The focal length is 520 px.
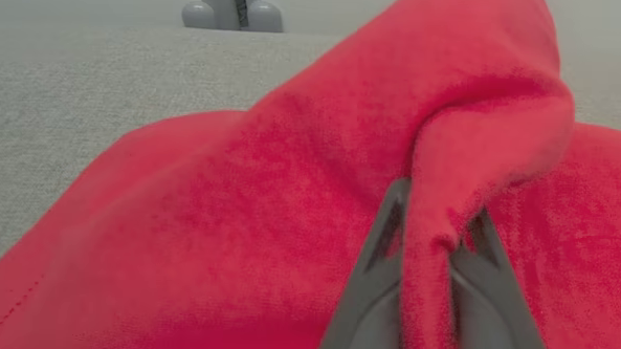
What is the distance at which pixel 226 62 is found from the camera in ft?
1.10

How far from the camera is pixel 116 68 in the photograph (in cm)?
33.3

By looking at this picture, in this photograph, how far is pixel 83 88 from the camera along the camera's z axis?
317mm

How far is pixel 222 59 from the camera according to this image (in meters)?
0.34

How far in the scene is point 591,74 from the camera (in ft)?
1.01
